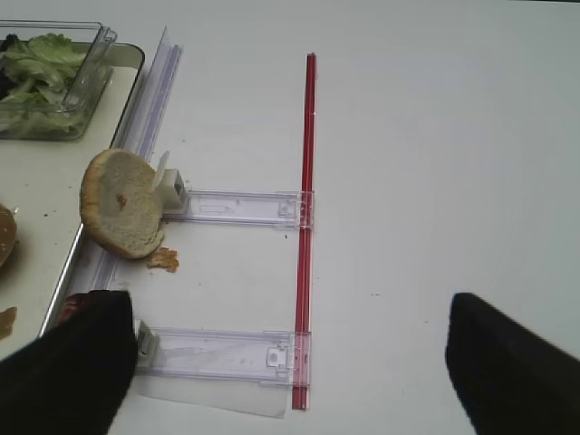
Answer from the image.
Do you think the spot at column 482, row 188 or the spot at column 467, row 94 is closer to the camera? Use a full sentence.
Between the spot at column 482, row 188 and the spot at column 467, row 94, the lens is nearest to the spot at column 482, row 188.

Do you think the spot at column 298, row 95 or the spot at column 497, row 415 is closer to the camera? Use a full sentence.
Between the spot at column 298, row 95 and the spot at column 497, row 415, the lens is nearest to the spot at column 497, row 415.

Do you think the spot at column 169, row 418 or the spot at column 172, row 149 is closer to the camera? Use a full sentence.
Between the spot at column 169, row 418 and the spot at column 172, row 149, the lens is nearest to the spot at column 169, row 418.

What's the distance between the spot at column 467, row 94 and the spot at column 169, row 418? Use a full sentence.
The spot at column 467, row 94 and the spot at column 169, row 418 are 44.1 centimetres apart.

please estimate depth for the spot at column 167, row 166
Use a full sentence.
Seen from the camera, the spot at column 167, row 166 lies at a depth of 43.8 centimetres.

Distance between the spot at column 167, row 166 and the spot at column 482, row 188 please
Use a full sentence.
The Euclidean distance from the spot at column 167, row 166 to the spot at column 482, row 188 measures 30.9 centimetres.

